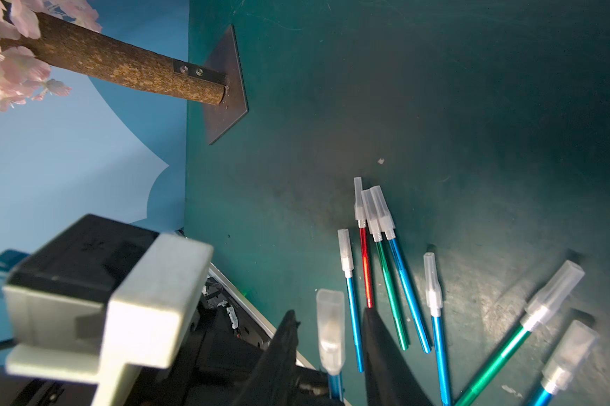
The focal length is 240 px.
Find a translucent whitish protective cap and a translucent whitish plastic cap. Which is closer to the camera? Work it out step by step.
Translucent whitish protective cap: pixel (578, 341), depth: about 14.0 cm
Translucent whitish plastic cap: pixel (433, 290), depth: about 19.3 cm
Depths: 14.0 < 19.3
Answer: translucent whitish protective cap
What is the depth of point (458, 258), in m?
0.19
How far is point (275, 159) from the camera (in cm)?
32.8
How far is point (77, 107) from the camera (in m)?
0.44
